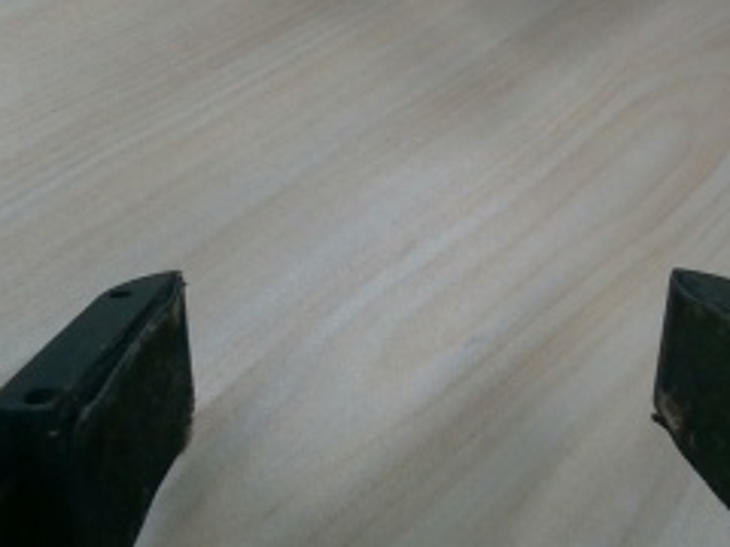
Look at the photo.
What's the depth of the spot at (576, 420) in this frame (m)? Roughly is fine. Approximately 0.12 m
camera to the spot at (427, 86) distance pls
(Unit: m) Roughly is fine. Approximately 0.16 m
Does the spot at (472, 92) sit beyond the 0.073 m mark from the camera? Yes
